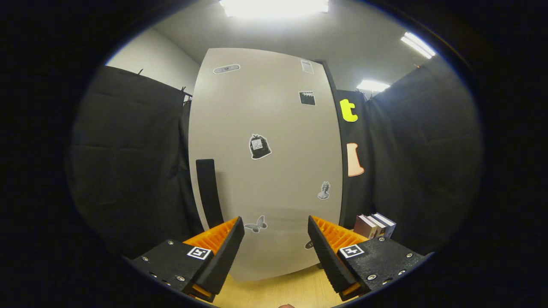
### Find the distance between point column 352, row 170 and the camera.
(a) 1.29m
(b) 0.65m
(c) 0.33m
a

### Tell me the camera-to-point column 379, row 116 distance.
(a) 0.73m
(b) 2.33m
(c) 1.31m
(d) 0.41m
c

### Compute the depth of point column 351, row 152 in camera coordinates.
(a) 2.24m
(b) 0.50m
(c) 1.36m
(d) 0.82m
c

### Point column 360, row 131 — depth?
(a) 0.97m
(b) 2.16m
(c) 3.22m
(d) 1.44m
d

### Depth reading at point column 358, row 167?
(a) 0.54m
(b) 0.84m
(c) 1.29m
c

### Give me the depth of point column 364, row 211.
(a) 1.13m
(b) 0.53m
a

